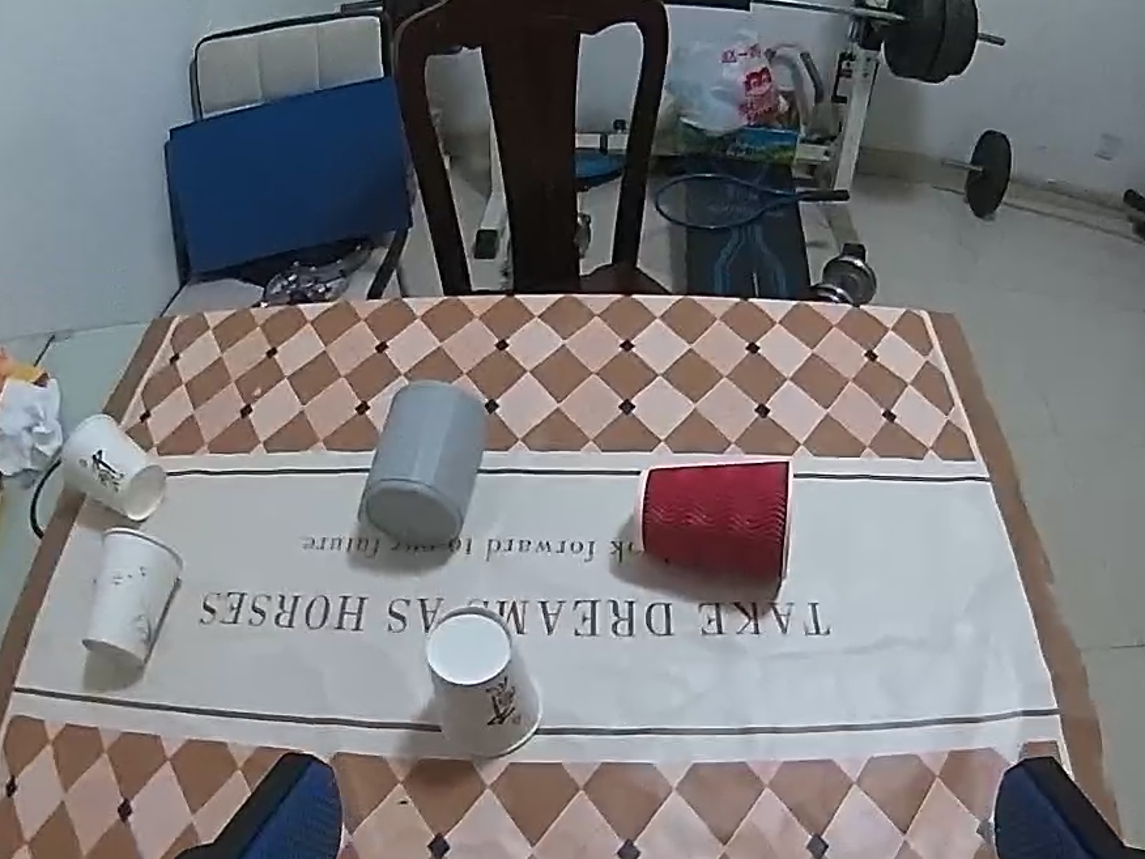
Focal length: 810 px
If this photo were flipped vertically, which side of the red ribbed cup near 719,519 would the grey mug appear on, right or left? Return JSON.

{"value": "left"}

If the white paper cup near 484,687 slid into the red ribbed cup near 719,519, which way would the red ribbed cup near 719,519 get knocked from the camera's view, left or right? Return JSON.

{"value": "right"}

